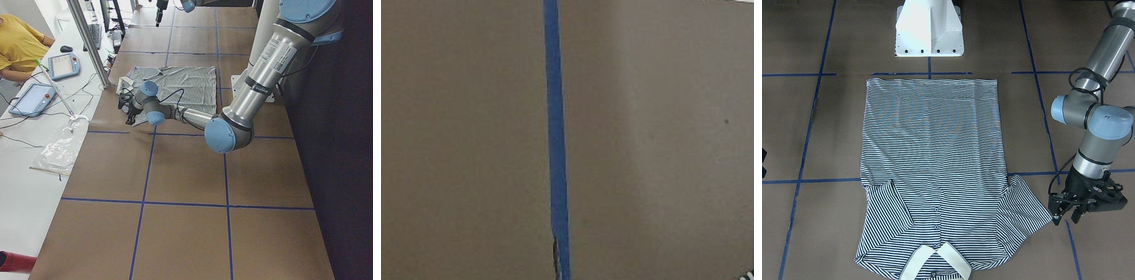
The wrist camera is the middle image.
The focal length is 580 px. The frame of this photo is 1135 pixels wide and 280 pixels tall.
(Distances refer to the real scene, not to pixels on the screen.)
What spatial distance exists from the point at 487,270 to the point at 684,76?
14.5 centimetres

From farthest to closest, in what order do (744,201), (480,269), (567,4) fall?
(567,4), (744,201), (480,269)

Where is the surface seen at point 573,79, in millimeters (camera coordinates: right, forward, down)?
(3, 302, -32)

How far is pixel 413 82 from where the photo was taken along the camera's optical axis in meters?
0.29

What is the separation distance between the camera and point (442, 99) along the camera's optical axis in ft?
0.95

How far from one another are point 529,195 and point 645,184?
55mm

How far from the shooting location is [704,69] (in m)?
0.32

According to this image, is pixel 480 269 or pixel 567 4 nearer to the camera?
pixel 480 269

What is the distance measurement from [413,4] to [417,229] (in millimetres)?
127

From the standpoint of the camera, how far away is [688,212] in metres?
0.27

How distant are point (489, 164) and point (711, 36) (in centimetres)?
14.7

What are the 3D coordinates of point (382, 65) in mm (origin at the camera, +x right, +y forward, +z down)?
(-91, 294, -37)

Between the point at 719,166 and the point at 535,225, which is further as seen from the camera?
the point at 719,166

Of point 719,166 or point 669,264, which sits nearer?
point 669,264

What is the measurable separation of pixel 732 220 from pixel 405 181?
0.15m

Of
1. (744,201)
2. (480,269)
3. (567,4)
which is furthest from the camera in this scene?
(567,4)

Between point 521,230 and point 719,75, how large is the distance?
0.14 meters

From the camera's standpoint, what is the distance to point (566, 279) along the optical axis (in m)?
0.25

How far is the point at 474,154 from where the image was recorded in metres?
0.28

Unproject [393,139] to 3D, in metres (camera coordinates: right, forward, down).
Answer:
(-0.080, 0.275, 0.000)

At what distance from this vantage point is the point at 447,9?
316mm

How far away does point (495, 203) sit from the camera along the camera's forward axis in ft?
0.87

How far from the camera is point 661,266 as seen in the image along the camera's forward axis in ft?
0.84
